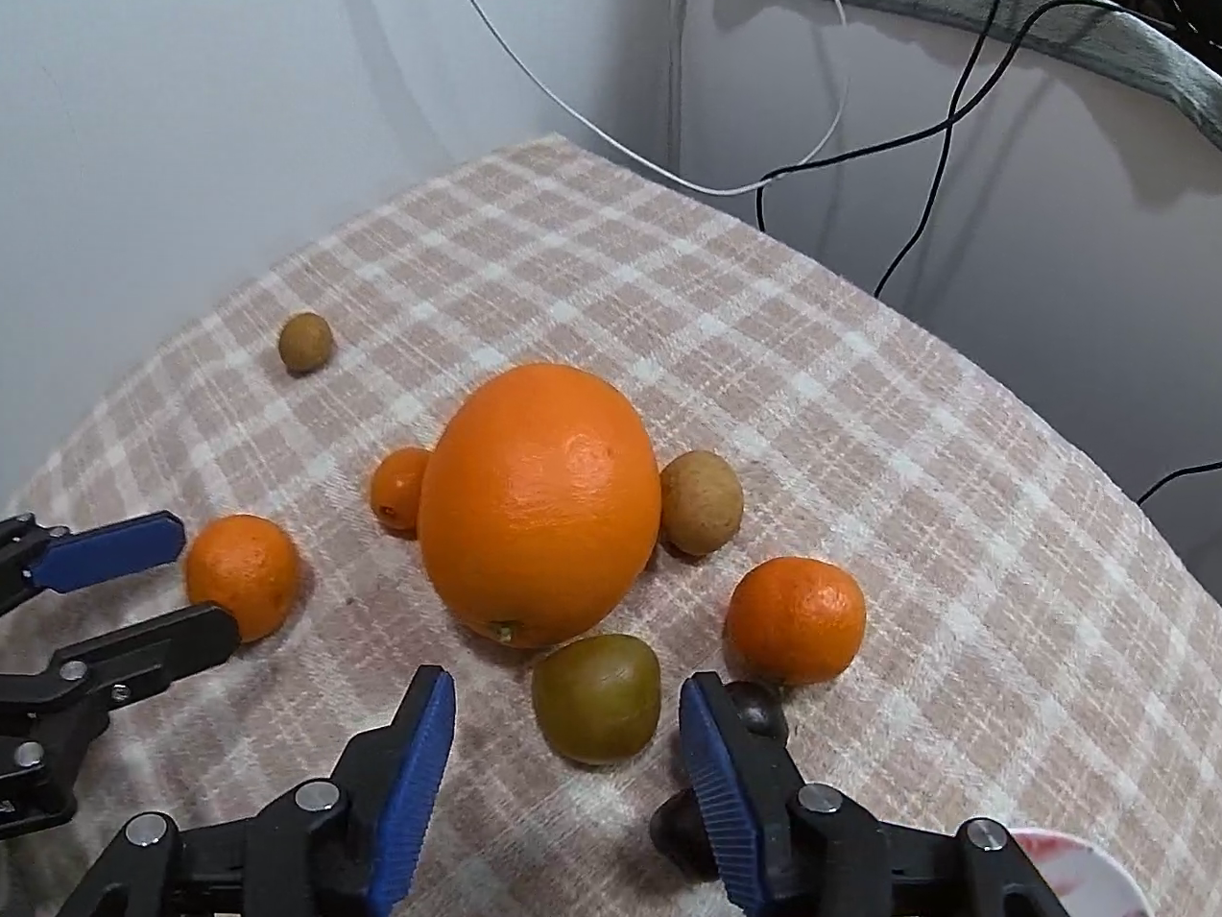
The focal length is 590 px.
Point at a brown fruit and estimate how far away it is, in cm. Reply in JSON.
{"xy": [701, 502], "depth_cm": 16.4}
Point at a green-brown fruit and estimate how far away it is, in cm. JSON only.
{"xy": [598, 708], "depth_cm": 13.5}
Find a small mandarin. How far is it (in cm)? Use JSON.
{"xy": [397, 491], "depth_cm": 18.0}
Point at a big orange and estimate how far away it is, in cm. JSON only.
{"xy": [541, 502], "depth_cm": 13.2}
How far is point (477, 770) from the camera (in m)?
0.15
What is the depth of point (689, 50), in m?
0.34
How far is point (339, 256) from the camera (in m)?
0.28
